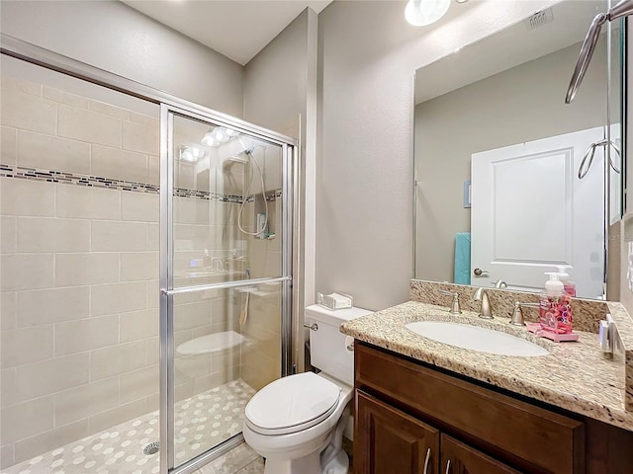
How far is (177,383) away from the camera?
4.78ft

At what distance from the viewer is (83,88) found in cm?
164

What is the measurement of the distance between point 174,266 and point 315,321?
830mm

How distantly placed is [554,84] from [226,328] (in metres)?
2.09

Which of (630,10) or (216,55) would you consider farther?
(216,55)

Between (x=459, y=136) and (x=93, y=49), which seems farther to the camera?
(x=93, y=49)

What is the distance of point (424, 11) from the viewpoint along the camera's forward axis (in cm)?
124

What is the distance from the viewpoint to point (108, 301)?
5.66 ft

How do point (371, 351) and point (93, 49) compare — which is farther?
point (93, 49)

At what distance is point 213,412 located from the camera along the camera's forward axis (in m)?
1.68

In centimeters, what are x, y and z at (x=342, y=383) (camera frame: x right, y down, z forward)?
(14, 80, 148)

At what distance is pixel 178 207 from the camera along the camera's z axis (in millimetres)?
1418

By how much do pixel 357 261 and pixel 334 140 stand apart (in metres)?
0.79

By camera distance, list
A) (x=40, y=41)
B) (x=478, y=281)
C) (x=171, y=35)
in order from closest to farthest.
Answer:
(x=478, y=281) < (x=40, y=41) < (x=171, y=35)

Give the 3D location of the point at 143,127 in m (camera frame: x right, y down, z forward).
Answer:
(-1.19, -0.76, 1.88)

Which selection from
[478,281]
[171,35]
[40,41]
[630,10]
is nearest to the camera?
[630,10]

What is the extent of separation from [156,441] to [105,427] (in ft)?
1.24

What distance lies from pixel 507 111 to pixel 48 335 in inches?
101

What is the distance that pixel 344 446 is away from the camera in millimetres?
1586

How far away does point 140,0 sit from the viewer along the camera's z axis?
175cm

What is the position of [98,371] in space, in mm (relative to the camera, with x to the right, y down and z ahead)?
(-1359, 841, 1693)

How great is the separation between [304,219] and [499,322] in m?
1.23

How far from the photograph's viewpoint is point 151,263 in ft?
6.19
